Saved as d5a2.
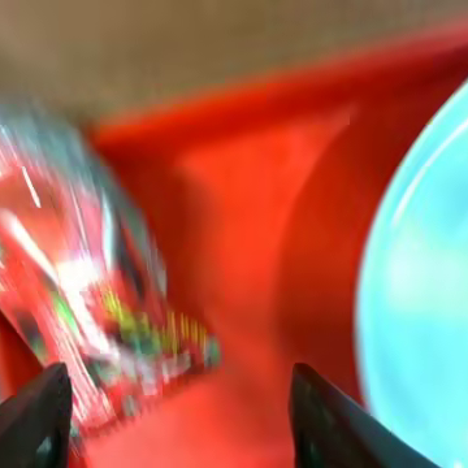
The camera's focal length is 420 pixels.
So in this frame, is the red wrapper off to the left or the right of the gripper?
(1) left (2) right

1

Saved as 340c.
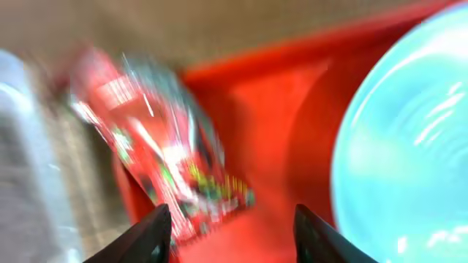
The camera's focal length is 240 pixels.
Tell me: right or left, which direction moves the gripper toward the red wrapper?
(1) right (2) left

2

